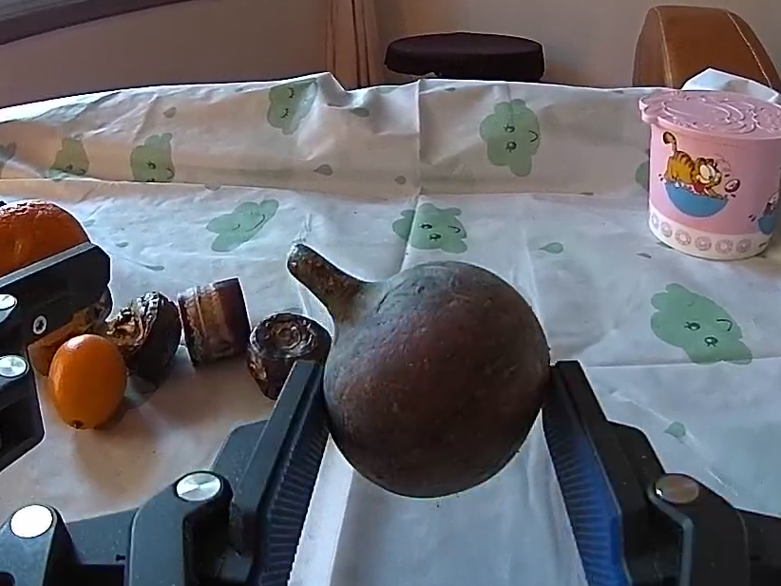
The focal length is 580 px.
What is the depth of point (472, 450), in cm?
9.6
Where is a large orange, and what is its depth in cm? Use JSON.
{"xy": [27, 231], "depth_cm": 14.3}
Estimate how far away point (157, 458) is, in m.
0.188
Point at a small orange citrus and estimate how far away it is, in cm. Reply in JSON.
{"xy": [85, 381], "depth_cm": 19.1}
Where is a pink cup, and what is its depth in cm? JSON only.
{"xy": [718, 145], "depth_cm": 29.2}
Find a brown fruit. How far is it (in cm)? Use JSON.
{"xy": [438, 364], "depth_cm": 9.7}
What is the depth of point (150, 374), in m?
0.220
